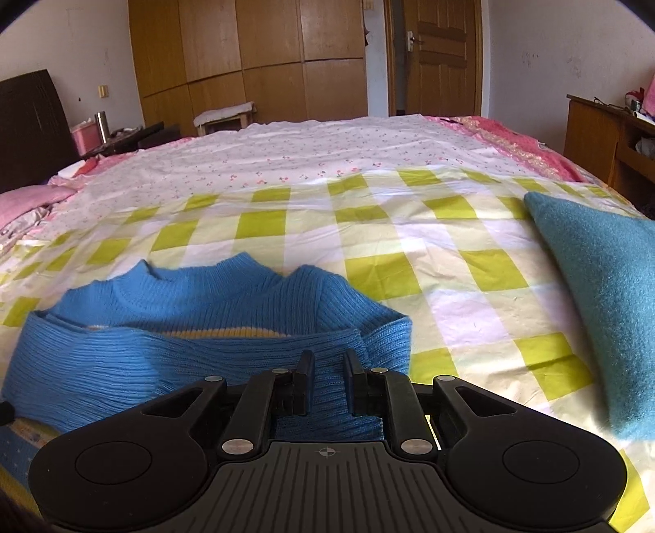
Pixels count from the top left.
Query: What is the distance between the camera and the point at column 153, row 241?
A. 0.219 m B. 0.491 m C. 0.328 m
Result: C. 0.328 m
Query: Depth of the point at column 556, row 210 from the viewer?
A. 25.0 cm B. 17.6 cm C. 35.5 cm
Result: A. 25.0 cm
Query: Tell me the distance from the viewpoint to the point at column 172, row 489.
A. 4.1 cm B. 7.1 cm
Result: A. 4.1 cm
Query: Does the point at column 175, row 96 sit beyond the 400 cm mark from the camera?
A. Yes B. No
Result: B. No
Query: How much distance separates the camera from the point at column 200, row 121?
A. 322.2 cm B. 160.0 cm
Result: B. 160.0 cm
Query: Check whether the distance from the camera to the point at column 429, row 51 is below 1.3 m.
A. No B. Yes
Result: A. No
